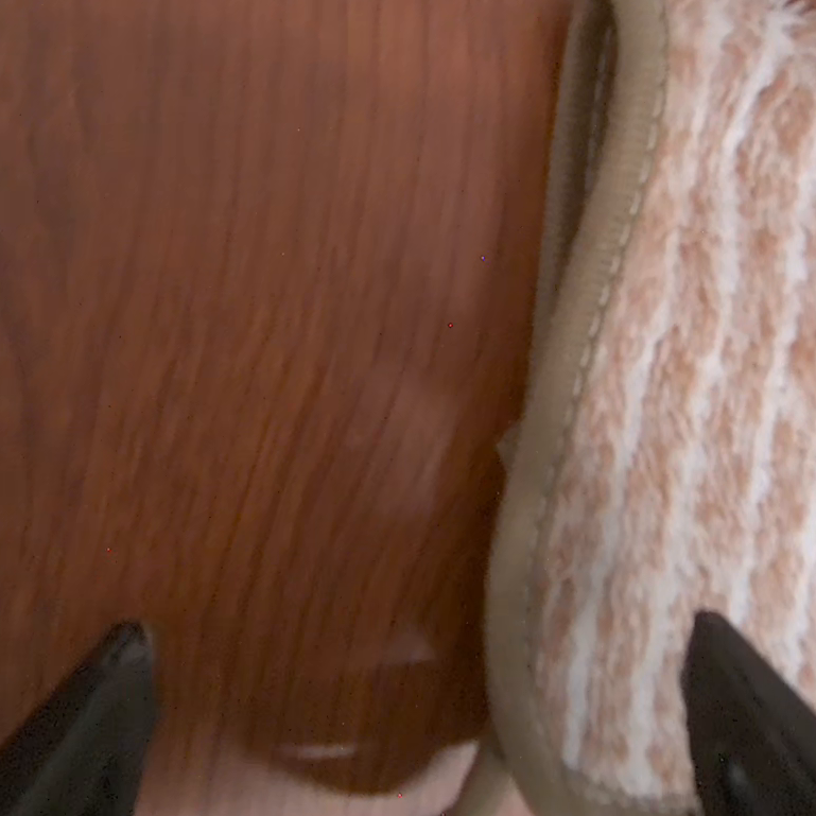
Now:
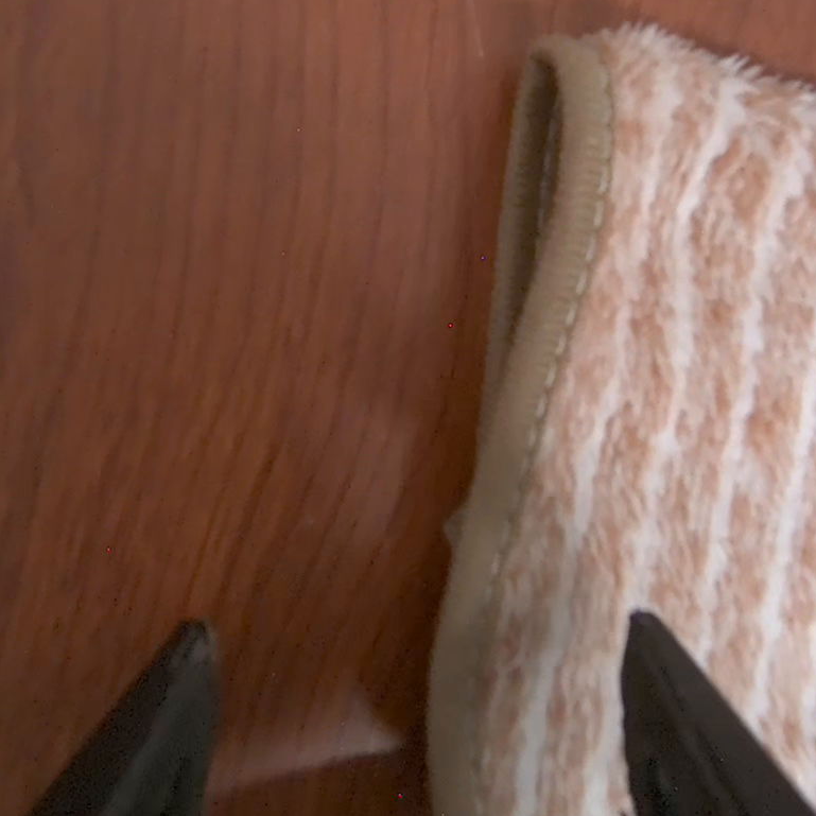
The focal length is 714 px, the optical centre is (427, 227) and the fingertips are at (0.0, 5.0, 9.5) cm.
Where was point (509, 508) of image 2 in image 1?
[563, 423]
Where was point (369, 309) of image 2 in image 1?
[409, 240]
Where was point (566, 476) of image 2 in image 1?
[616, 396]
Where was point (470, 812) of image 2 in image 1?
[525, 712]
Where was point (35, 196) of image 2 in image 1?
[92, 122]
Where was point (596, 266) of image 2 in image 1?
[650, 188]
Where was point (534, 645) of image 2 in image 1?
[585, 557]
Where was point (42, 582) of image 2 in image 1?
[103, 491]
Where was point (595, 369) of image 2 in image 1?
[647, 291]
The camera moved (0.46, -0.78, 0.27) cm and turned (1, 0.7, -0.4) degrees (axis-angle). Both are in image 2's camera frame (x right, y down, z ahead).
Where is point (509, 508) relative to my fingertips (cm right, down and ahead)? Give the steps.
In image 1: (563, 423)
Lens distortion: small, but non-square pixels can throw off triangulation
Depth ≈ 9.6 cm
Right of the camera ≈ 1.1 cm
Down from the camera ≈ 3.5 cm
Offset = (right, down, depth) - fingertips = (1.1, 3.5, 9.6) - (0.0, 5.0, 9.5) = (1.1, -1.5, 0.1) cm
Between the fingers? maybe
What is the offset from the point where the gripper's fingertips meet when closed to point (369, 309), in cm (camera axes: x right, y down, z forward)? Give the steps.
In image 1: (409, 240)
Lens distortion: small, but non-square pixels can throw off triangulation
Depth ≈ 10.2 cm
Right of the camera = (x - centre x) × depth / focal length = (369 - 427) × 10.2 / 714 = -0.8 cm
Down from the camera = (y - centre y) × depth / focal length = (309 - 227) × 10.2 / 714 = 1.2 cm
Offset = (right, down, depth) - fingertips = (-0.8, 1.2, 10.2) - (0.0, 5.0, 9.5) = (-0.8, -3.8, 0.7) cm
Between the fingers? no
